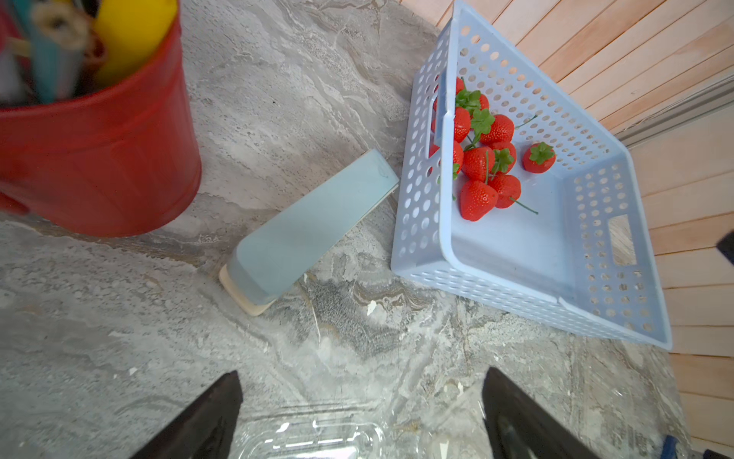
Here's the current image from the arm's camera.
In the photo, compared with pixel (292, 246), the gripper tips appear lower.
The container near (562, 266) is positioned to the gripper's right.
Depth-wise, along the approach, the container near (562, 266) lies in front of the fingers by 0.240 meters.
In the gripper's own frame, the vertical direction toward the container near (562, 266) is down.
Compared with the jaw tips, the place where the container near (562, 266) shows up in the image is higher.
